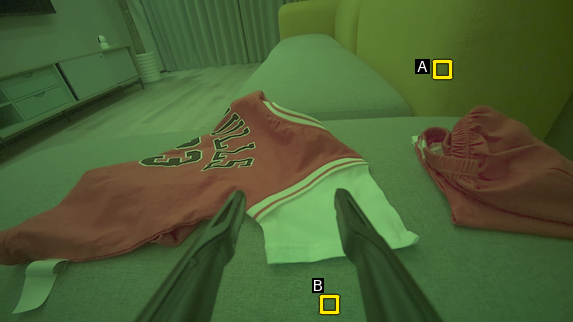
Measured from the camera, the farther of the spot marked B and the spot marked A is the spot marked A.
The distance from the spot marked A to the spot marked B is 0.573m.
